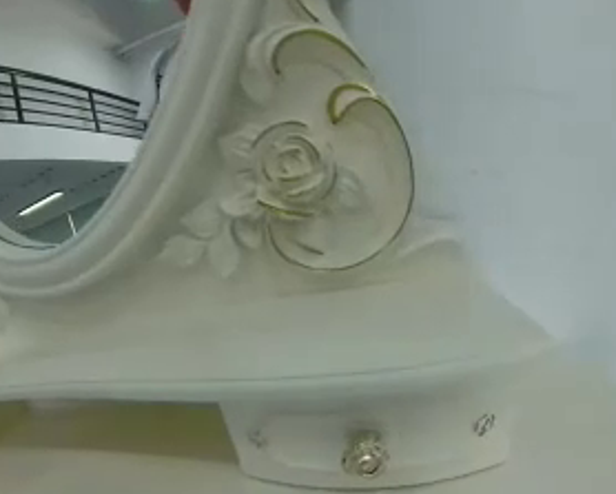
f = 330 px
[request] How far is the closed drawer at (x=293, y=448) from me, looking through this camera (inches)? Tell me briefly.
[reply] Close to 6.8 inches.
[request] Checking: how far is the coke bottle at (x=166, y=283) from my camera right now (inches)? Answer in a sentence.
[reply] I'd need a view that shows the coke bottle, and this one doesn't.
